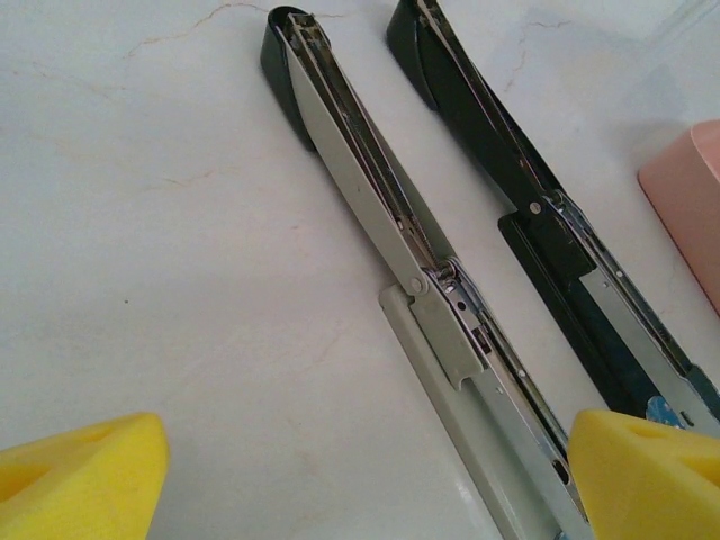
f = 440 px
Query: distance from camera to the spot at (320, 89) (cm)?
Result: 19
Query: ok so the spot at (671, 308) and the black bar @ (484, 123), which one is further away from the camera in this shot
Result: spot at (671, 308)
Query: For this image, is the spot at (630, 312) less than 14 centimeters away from the camera?
Result: no
Query: Which is nearest the camera out of the spot at (197, 185) and the spot at (452, 199)?
Result: spot at (197, 185)
Query: Pick the farther one: the spot at (550, 371) or the spot at (624, 266).
Result: spot at (624, 266)
